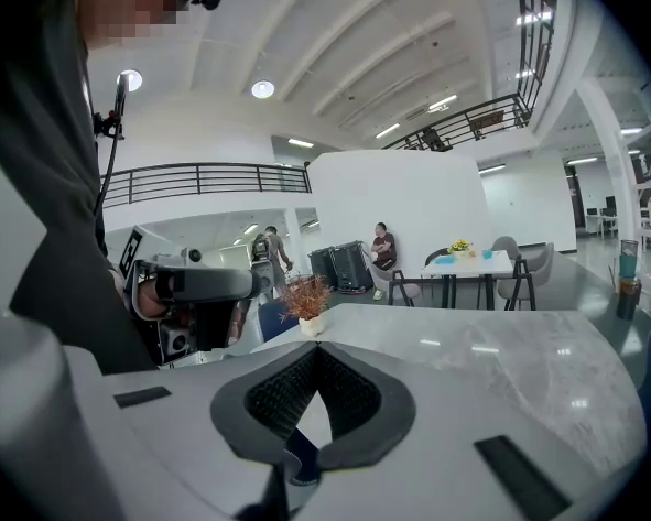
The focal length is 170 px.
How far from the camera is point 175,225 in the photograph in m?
3.108

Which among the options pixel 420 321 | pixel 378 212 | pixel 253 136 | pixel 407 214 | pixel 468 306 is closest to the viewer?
pixel 420 321

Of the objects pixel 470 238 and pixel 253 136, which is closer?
pixel 470 238

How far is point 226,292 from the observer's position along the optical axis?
13.0cm

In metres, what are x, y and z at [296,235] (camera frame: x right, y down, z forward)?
(-0.779, -0.695, 4.462)

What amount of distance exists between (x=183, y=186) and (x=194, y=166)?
56.3 cm

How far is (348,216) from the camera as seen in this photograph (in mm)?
3960

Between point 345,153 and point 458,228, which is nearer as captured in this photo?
point 458,228

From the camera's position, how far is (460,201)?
88.20 inches

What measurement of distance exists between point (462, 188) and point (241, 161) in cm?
485.7

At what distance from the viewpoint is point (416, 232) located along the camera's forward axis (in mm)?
2890

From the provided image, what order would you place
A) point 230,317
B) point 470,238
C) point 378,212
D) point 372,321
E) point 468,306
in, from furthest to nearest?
point 378,212, point 470,238, point 468,306, point 372,321, point 230,317

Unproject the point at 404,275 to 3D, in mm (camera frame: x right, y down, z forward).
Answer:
(1598, 310, 3188)

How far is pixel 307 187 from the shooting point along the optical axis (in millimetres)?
4926

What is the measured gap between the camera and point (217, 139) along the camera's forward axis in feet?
10.630

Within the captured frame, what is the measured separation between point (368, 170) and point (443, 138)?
266.3 centimetres

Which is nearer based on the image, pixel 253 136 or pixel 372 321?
pixel 372 321

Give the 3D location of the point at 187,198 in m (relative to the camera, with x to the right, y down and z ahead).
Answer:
(-2.913, -1.319, 2.782)

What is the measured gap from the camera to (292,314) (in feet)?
2.171

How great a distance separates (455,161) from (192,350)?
11.539ft

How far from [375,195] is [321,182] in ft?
5.840

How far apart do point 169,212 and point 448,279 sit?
4.580 m

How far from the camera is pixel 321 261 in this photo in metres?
4.068
